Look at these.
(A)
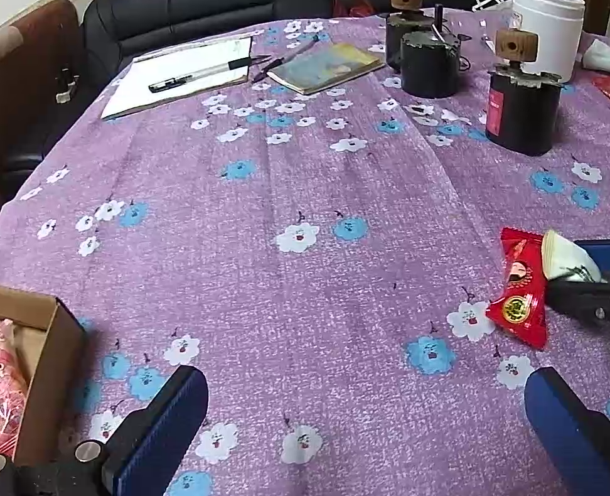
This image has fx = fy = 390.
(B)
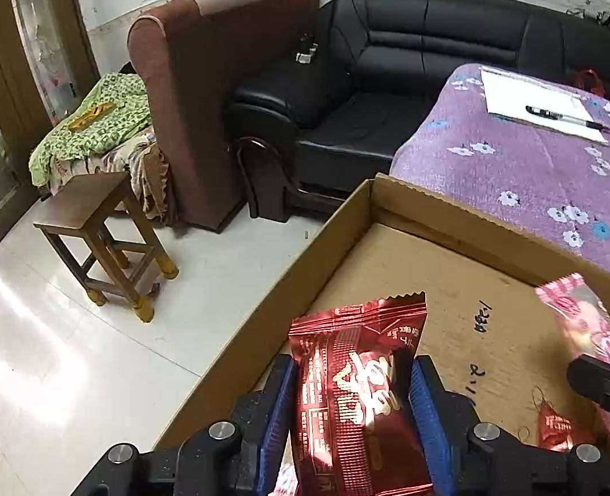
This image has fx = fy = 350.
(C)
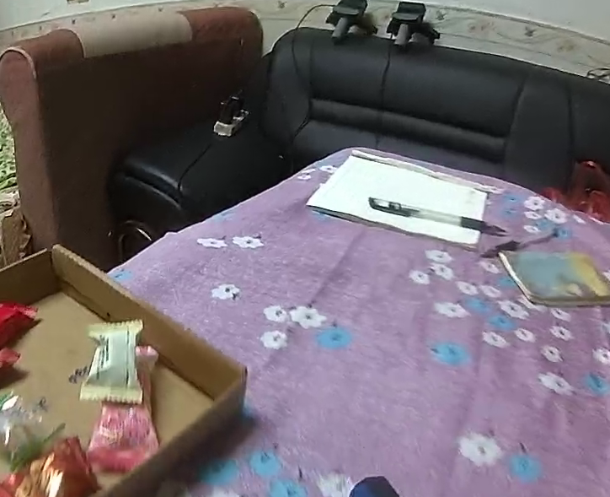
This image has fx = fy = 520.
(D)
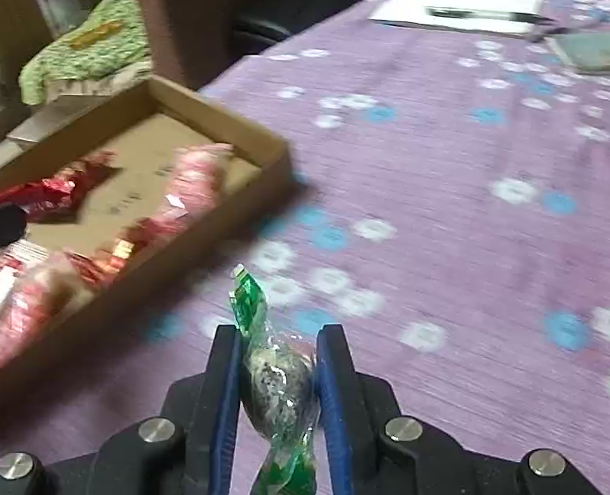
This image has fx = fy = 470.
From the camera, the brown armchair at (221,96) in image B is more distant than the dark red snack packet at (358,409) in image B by 105 centimeters.
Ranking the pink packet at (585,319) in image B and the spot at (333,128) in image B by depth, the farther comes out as the spot at (333,128) in image B.
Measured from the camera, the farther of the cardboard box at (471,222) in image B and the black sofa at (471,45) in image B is the black sofa.
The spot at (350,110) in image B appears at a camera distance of 122 centimeters.
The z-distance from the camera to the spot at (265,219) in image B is 148 centimeters.
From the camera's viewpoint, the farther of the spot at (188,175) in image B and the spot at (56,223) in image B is the spot at (188,175) in image B.
